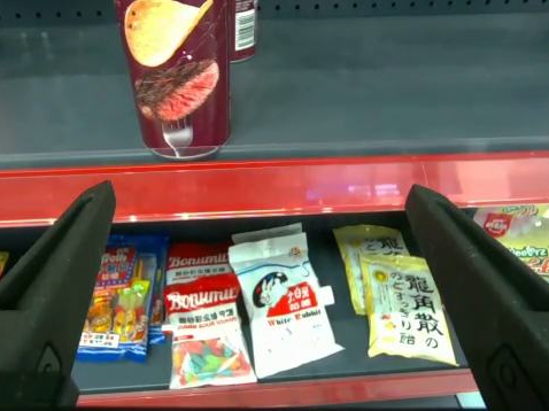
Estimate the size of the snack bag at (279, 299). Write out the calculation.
Actual size: about 21.1 cm
Edge pixels: (260, 241), (300, 364)
Size in the image = sqrt((300 - 260)^2 + (364 - 241)^2) = 129 px
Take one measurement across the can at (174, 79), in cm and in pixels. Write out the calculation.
Actual size: about 6.0 cm
Edge pixels: (131, 80), (229, 78)
Size in the image = sqrt((229 - 131)^2 + (80 - 78)^2) = 98 px
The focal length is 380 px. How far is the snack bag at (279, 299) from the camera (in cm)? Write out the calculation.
Depth = focal length * actual size / size in the image = 380 * 21.1 / 129 = 62.2 cm
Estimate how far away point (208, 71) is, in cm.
22.3
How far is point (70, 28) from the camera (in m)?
0.471
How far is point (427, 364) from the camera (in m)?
0.574
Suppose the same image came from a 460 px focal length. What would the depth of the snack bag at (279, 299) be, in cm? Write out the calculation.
Depth = focal length * actual size / size in the image = 460 * 21.1 / 129 = 75.2 cm
